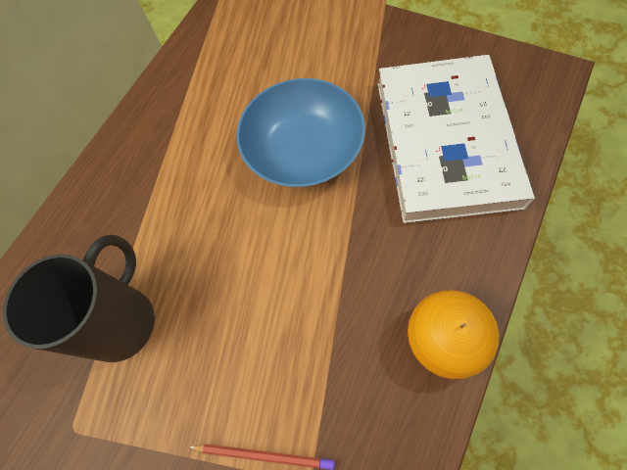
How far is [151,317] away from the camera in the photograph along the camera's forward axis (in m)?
0.443

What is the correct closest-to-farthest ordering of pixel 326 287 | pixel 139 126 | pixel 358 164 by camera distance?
pixel 326 287
pixel 358 164
pixel 139 126

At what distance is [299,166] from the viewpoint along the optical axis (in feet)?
1.639

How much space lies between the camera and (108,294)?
0.365m

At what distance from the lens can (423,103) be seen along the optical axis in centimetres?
49.1

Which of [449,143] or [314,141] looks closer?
[449,143]

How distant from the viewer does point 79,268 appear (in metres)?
0.391

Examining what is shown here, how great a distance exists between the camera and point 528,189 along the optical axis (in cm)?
44.2

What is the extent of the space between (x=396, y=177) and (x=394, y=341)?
0.182 metres

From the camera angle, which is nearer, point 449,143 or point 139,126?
point 449,143

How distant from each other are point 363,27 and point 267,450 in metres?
0.519

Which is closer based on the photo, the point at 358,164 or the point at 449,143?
the point at 449,143

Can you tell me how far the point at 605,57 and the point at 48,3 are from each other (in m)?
1.432

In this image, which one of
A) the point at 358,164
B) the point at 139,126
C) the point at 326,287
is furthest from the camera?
the point at 139,126

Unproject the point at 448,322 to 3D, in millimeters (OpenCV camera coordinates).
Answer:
(111, 73, 357)

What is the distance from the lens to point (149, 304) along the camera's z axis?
1.474 ft

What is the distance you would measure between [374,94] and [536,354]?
2.546ft

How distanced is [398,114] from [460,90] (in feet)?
0.257

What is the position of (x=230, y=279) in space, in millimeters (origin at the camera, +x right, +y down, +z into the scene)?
(-88, 47, 459)

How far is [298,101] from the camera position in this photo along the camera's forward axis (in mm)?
519

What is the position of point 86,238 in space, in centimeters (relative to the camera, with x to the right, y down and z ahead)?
(-25.9, 0.4, 49.2)

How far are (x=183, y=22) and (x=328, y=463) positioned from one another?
0.584 meters

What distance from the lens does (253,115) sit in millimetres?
504
